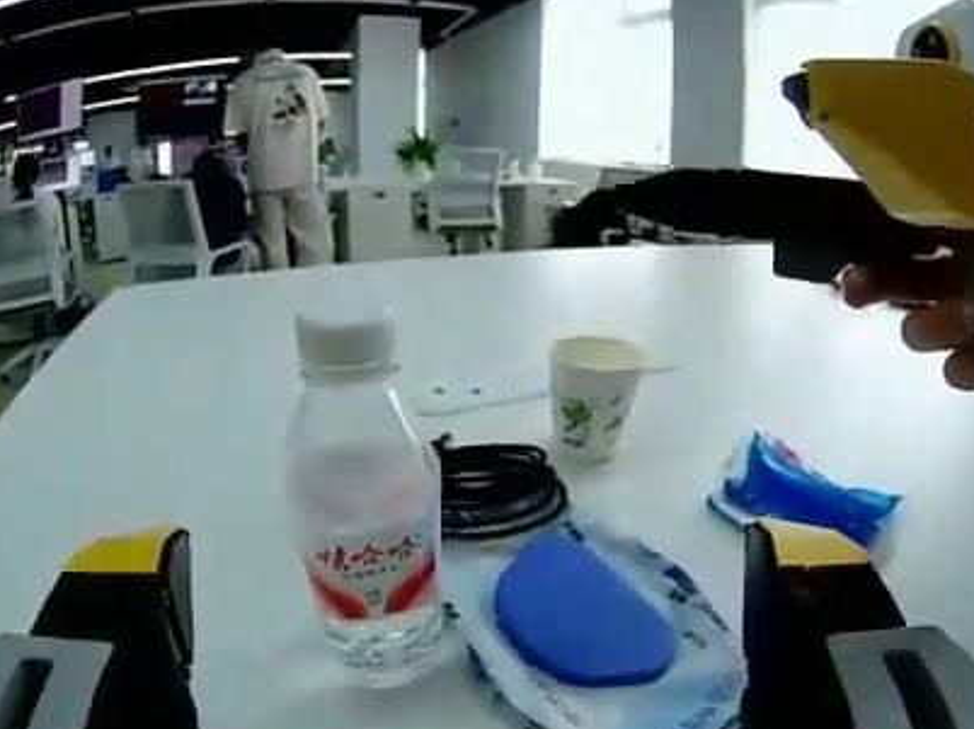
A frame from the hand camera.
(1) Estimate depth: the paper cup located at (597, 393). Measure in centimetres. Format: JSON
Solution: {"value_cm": 34.9}
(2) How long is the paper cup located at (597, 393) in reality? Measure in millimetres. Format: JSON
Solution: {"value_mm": 96}
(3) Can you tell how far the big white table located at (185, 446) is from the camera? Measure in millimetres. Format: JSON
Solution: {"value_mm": 373}
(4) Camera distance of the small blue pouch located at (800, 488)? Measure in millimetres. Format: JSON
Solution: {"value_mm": 277}
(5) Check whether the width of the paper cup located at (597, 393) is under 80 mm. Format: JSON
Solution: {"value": true}
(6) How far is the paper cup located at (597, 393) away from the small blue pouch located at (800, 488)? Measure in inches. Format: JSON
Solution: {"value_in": 6.5}
